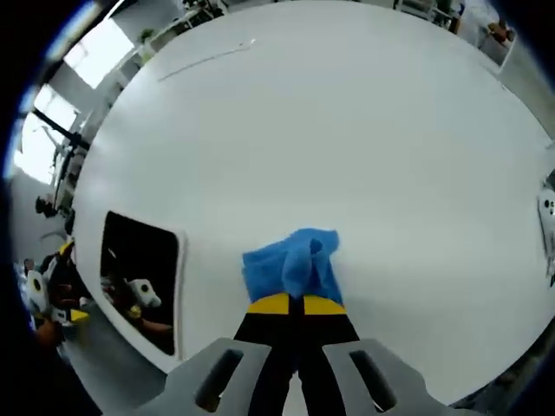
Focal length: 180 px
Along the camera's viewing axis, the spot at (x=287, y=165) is 17.1 cm out.
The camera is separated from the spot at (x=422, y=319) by 11.5 cm.
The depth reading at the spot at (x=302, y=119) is 18.2 cm.
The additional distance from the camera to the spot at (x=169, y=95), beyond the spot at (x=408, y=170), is 10.9 cm.
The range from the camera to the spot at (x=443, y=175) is 14.1 cm.
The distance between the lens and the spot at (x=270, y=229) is 15.9 cm.
